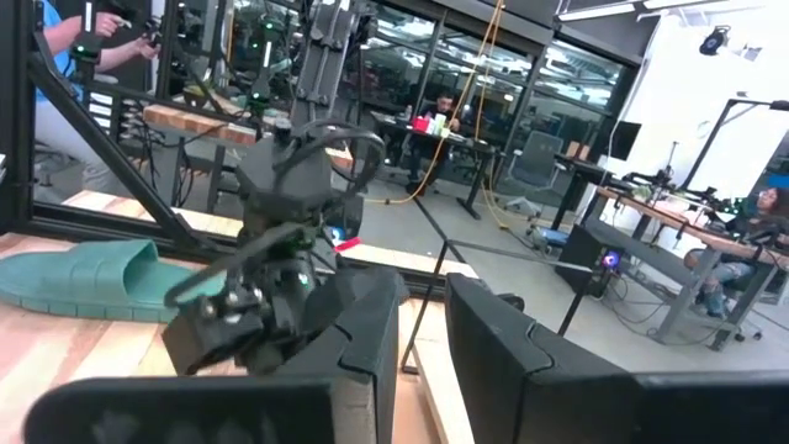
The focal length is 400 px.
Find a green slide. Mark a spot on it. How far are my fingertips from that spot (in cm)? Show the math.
Where the fingertips would meet: pixel (431, 287), depth: about 10.9 cm
Green slide: pixel (105, 279), depth: about 42.7 cm
Ahead = object depth - fingertip depth = 42.7 - 10.9 = 31.8 cm
Right of the fingertips: about -31.8 cm
Down from the fingertips: about 4.7 cm
Distance = sqrt(ahead^2 + right^2 + down^2) = sqrt(31.8^2 + (-31.8)^2 + 4.7^2) = 45.2 cm
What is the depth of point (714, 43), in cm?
426.3
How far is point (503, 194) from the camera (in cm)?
489.1
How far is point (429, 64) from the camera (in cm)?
455.0
